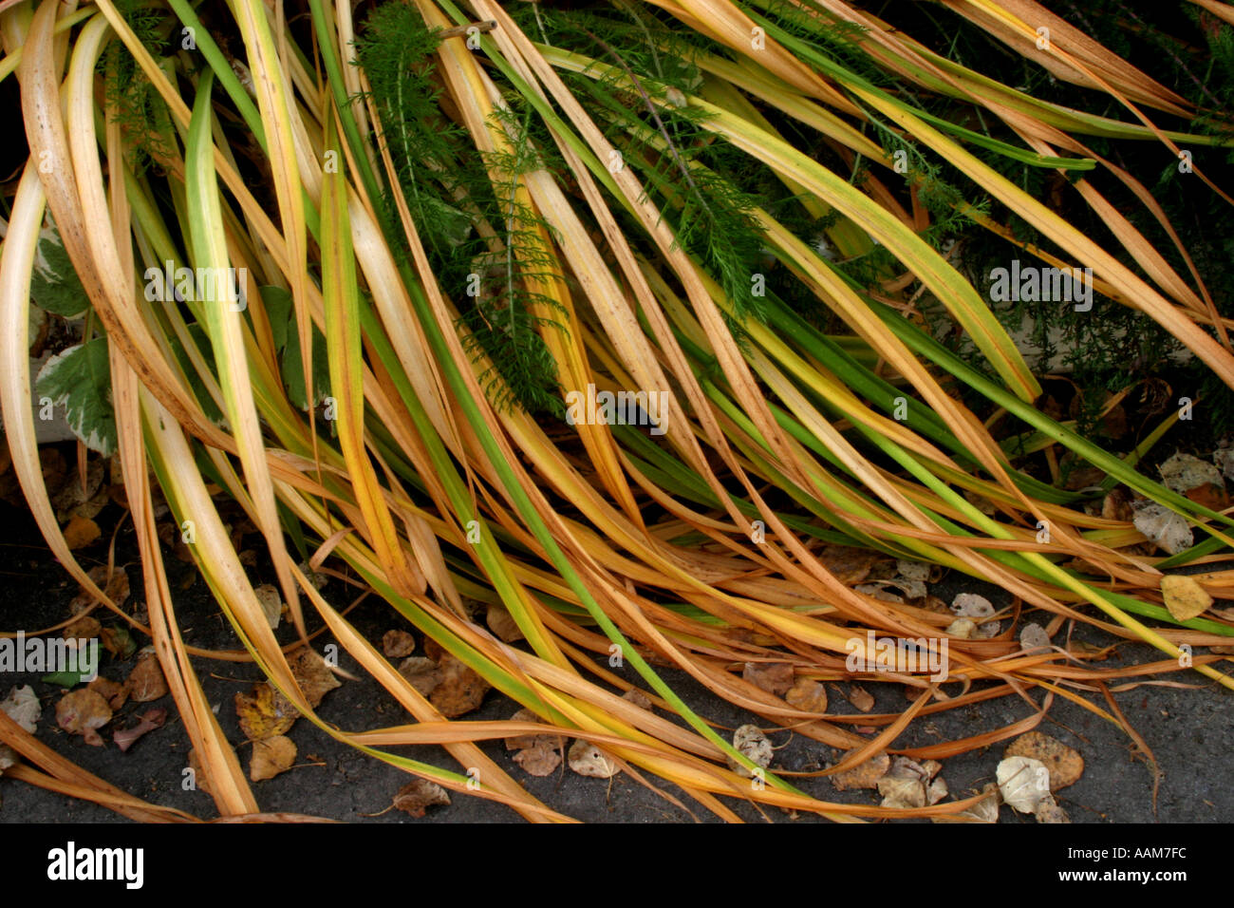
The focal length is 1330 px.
Measured across, the fuzzy green leaf at <83, 393> comes to 4.2 cm.
distance from the fuzzy green leaf at <83, 393> to the dead leaf fragment at <1049, 757> is roughly 58.7 cm
